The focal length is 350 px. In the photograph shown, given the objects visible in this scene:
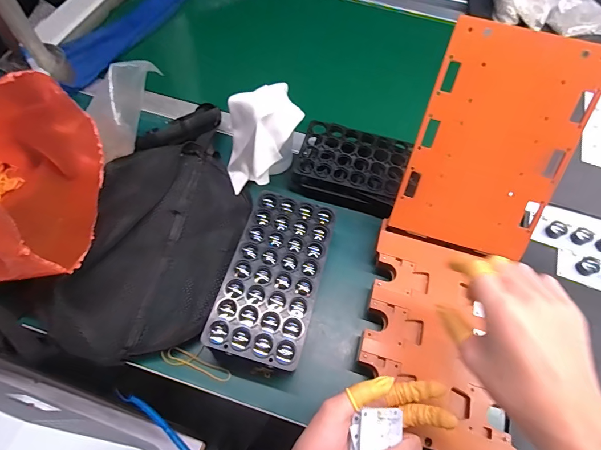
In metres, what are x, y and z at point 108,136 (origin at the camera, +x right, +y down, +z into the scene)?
(-0.234, -0.107, 0.425)

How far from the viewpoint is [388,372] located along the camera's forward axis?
361 millimetres

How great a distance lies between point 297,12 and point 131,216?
2.201ft

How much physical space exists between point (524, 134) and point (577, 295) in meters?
0.230

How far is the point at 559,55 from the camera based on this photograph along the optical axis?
0.353 m

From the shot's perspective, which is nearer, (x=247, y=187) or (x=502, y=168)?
(x=502, y=168)

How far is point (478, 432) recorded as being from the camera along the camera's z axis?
1.109 feet

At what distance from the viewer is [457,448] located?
329 mm

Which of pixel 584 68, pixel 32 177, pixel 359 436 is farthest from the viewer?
pixel 32 177

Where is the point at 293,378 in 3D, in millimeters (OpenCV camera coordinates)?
(-7, 172, 385)

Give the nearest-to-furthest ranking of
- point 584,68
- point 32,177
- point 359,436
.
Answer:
point 359,436 → point 584,68 → point 32,177

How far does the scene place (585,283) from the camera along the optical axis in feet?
1.462

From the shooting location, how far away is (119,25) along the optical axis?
2.219 ft

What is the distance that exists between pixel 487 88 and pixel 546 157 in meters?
0.099

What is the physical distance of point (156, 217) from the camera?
439 mm

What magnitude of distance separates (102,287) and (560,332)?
1.416 ft

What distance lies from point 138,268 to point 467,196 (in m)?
0.397

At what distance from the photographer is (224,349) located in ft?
1.132

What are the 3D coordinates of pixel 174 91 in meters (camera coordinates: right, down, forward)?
(-0.413, -0.438, 1.153)

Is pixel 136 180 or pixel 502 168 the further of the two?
pixel 136 180

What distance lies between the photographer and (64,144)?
0.440m

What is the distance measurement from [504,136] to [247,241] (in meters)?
0.307

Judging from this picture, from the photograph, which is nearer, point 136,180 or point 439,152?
point 439,152
